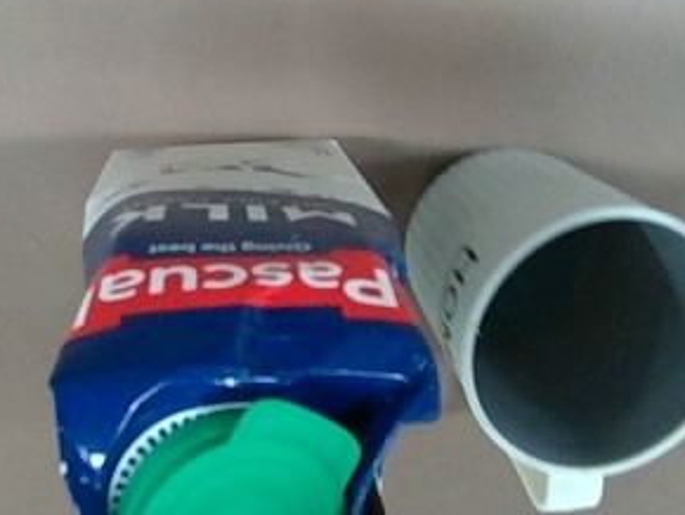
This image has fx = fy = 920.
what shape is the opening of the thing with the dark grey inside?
Its opening is round.
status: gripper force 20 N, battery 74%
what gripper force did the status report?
20 N
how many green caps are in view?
just one
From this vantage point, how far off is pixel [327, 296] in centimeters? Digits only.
14.0
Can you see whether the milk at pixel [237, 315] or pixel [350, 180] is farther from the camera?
pixel [350, 180]
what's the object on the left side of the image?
a Pascual milk carton
